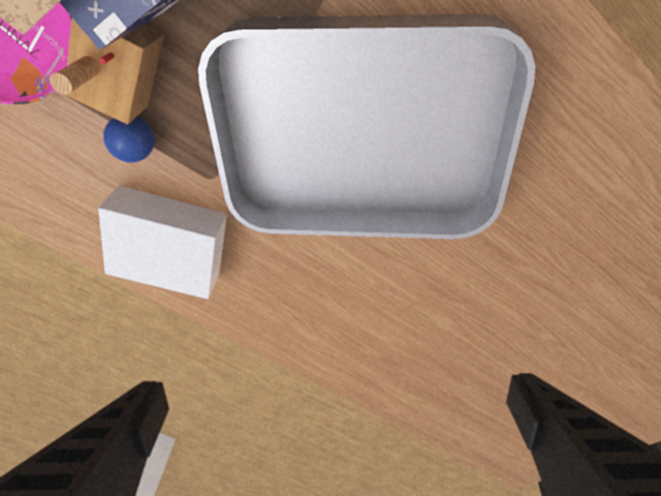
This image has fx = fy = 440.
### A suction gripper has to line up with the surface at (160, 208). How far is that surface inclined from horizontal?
Approximately 90°.

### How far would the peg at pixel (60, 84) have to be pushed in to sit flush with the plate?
Approximately 41 millimetres.

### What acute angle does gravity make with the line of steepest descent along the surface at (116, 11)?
Approximately 90°.

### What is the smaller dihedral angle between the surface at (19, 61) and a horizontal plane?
Approximately 0°.

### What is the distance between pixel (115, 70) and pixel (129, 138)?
Approximately 59 millimetres.

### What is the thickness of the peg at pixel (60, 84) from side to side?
Approximately 15 millimetres.

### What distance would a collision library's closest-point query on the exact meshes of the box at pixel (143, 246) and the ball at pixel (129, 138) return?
Approximately 53 millimetres.

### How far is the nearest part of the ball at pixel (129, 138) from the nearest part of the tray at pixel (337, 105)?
Approximately 64 millimetres.

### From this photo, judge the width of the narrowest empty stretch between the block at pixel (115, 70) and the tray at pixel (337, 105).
Approximately 42 millimetres.

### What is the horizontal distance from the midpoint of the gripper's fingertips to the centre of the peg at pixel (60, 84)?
Approximately 215 millimetres.

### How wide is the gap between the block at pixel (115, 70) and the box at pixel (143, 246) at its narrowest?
Approximately 100 millimetres.

